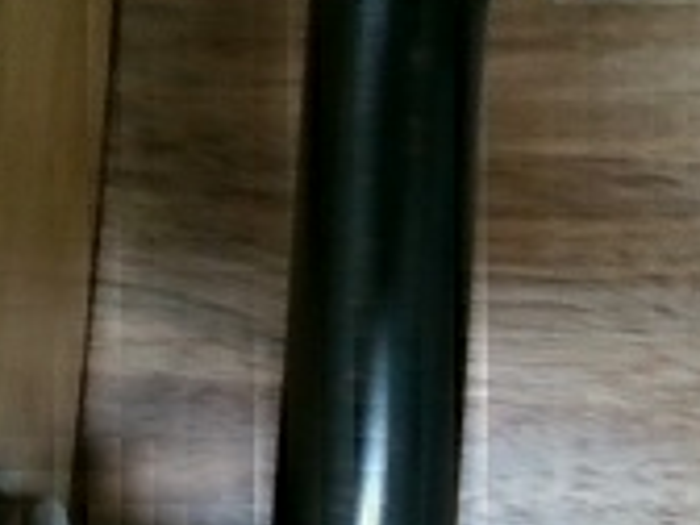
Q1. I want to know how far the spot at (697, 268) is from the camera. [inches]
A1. Approximately 8.3 inches

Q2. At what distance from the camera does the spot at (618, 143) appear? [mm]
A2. Approximately 215 millimetres

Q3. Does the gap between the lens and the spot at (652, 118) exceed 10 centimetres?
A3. Yes

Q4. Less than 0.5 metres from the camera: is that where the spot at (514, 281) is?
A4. Yes

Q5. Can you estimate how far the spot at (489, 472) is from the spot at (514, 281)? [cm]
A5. Approximately 3.2 centimetres

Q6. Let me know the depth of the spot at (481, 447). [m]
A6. Approximately 0.210 metres

